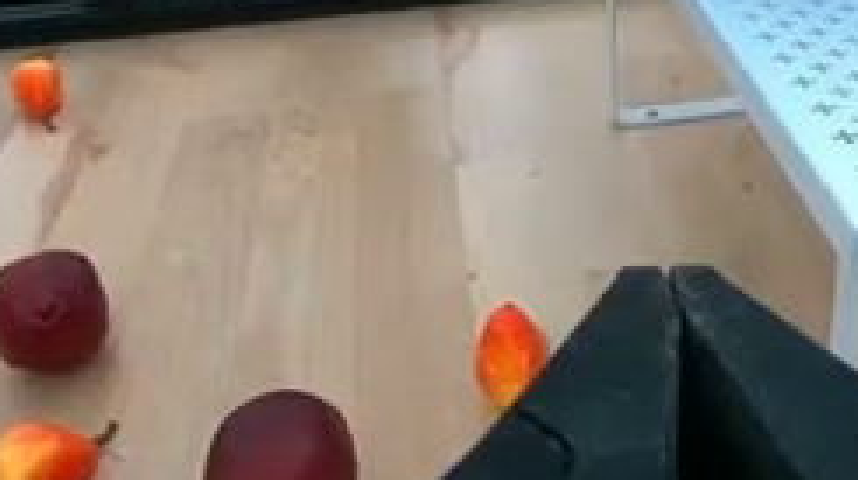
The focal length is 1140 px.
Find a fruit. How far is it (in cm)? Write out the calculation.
Pixel: (278, 460)
Edge pixels: (208, 465), (355, 465)
Apparent size = 355 - 208 = 147 px
Real size: about 4.4 cm
Depth = focal length * real size / apparent size = 1140 * 4.4 / 147 = 34.1 cm
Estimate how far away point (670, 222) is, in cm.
50.7
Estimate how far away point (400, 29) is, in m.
0.717
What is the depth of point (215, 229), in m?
0.519
